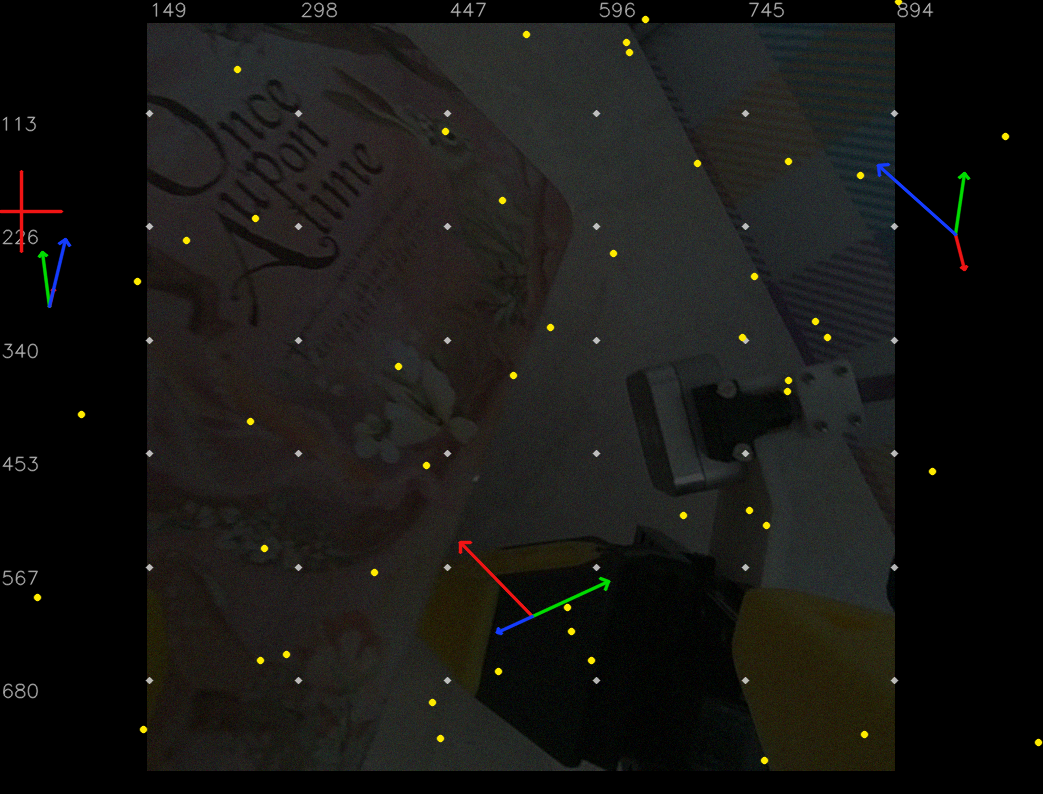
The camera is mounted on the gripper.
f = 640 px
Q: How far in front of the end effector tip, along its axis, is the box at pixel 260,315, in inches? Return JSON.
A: {"answer_in": 2.9}
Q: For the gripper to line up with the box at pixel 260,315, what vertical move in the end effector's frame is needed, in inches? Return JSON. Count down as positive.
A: {"down_in": -0.8}
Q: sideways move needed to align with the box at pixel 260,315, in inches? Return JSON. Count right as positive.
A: {"right_in": -1.7}
